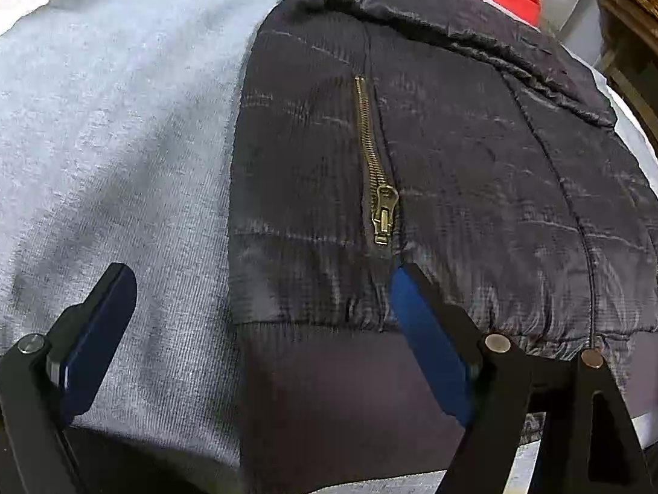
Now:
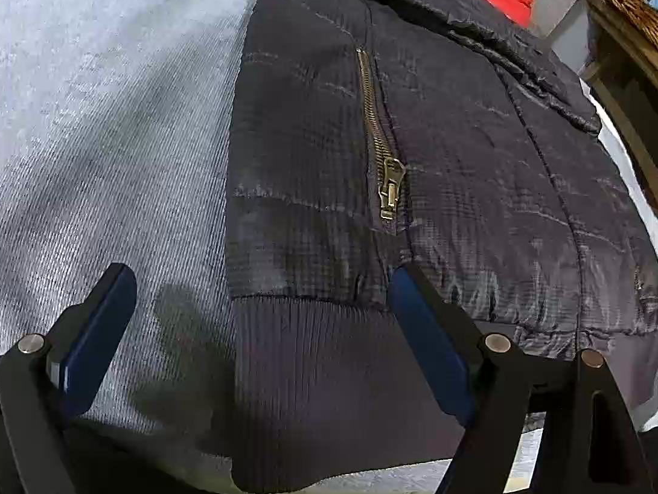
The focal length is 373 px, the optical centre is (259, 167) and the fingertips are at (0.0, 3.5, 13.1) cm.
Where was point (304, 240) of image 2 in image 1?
[296, 271]
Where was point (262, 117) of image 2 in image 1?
[259, 159]
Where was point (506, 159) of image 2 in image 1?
[508, 170]
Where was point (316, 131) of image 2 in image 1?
[311, 167]
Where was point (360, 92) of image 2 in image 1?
[356, 122]
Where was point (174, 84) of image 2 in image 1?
[180, 132]
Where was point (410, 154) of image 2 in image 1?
[406, 178]
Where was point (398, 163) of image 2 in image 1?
[392, 190]
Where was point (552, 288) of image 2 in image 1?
[559, 296]
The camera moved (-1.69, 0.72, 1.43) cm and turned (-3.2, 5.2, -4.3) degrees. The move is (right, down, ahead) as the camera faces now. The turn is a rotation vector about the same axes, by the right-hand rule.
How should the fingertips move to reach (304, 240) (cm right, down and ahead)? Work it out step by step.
Same point in image 1: (296, 271)
Lens distortion: small
Corrected for the turn = (296, 271) rotated by (3.2, -5.2, 4.3) degrees = (255, 250)
Parallax in x = 255 − 304 = -49 px
Pixels from centre = 255 − 259 = -4 px
Depth = (focal length × move right − pixels from centre × move ahead) ÷ parallax = (373 × (-1.69) − (-4) × 1.43) ÷ (-49) = (-630.37 − (-5.72)) ÷ (-49) = -624.65 ÷ (-49) = 12.7 cm
Right of the camera = (x − centre x) × depth ÷ focal length = (304 − 259) × 12.7 ÷ 373 = 1.5 cm
Down from the camera = (y − centre y) × depth ÷ focal length = (240 − 167) × 12.7 ÷ 373 = 2.5 cm
Offset = (right, down, depth) − fingertips = (1.5, 2.5, 12.7) − (0.0, 3.5, 13.1) = (1.5, -1.0, -0.4) cm
Between the fingers? maybe
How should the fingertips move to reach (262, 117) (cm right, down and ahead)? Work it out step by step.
Same point in image 1: (259, 159)
Lens distortion: small
Corrected for the turn = (259, 159) rotated by (3.2, -5.2, 4.3) degrees = (226, 137)
Parallax in x = 226 − 262 = -36 px
Pixels from centre = 226 − 259 = -33 px
Depth = (focal length × move right − pixels from centre × move ahead) ÷ parallax = (373 × (-1.69) − (-33) × 1.43) ÷ (-36) = (-630.37 − (-47.19)) ÷ (-36) = -583.18 ÷ (-36) = 16.2 cm
Right of the camera = (x − centre x) × depth ÷ focal length = (262 − 259) × 16.2 ÷ 373 = 0.1 cm
Down from the camera = (y − centre y) × depth ÷ focal length = (117 − 167) × 16.2 ÷ 373 = -2.2 cm
Offset = (right, down, depth) − fingertips = (0.1, -2.2, 16.2) − (0.0, 3.5, 13.1) = (0.1, -5.7, 3.1) cm
Between the fingers? no
